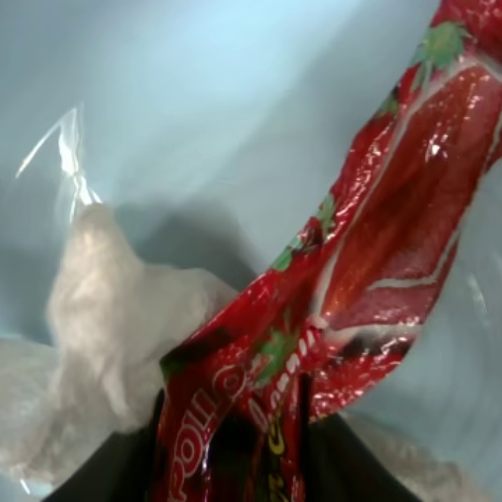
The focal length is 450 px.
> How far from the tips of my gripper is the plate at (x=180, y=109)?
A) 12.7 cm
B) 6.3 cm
B)
